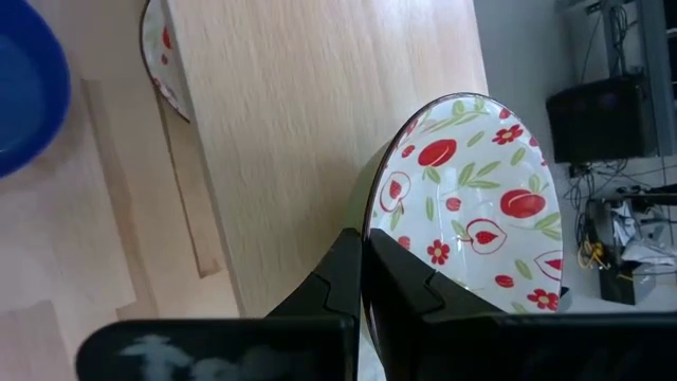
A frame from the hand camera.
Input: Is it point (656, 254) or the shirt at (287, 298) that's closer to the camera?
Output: not in this picture
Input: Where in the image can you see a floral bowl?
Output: (481, 206)
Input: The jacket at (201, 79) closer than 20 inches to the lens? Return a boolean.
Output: no jacket in this image
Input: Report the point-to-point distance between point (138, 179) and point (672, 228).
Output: 159.7 inches
